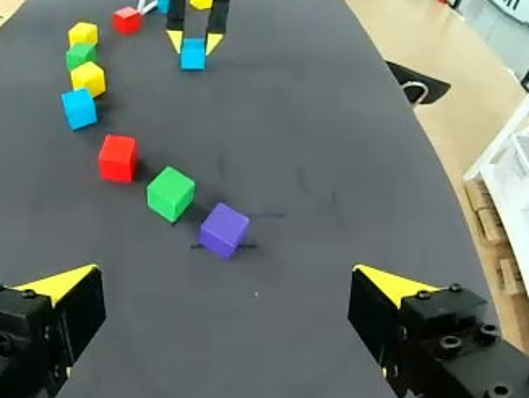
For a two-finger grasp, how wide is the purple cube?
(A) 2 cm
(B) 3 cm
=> B
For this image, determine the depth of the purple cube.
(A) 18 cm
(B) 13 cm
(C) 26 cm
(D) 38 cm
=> C
